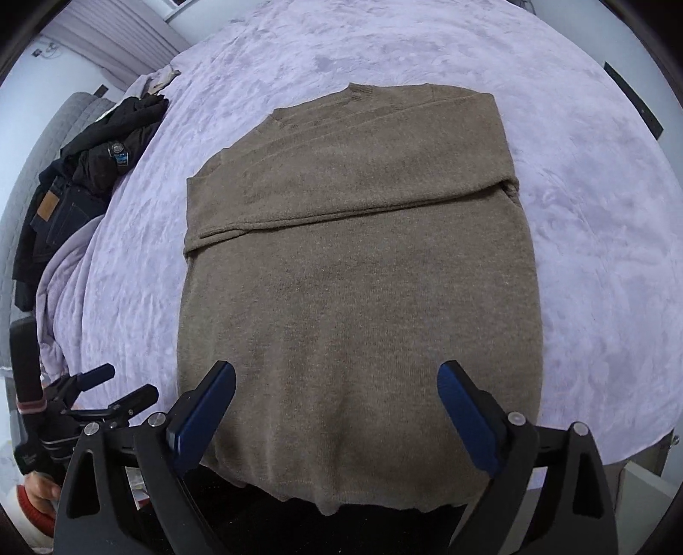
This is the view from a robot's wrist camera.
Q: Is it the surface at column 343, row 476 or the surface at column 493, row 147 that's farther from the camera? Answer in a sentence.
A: When the surface at column 343, row 476 and the surface at column 493, row 147 are compared by camera distance, the farther is the surface at column 493, row 147.
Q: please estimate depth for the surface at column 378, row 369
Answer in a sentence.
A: The surface at column 378, row 369 appears at a camera distance of 8.0 inches.
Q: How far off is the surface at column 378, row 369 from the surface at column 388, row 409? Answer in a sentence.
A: The actual distance between the surface at column 388, row 409 and the surface at column 378, row 369 is close to 1.4 inches.
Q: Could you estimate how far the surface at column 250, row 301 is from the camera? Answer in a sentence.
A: The distance from the camera to the surface at column 250, row 301 comes out to 10.4 inches.
